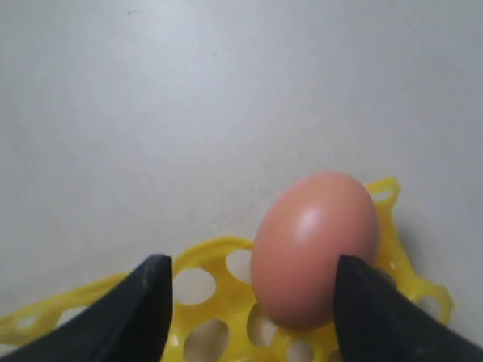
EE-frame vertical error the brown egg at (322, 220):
1.4cm up
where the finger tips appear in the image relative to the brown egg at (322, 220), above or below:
below
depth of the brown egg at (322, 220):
12.9cm
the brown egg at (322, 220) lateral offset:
2.2cm to the right
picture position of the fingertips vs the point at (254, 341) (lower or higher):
higher
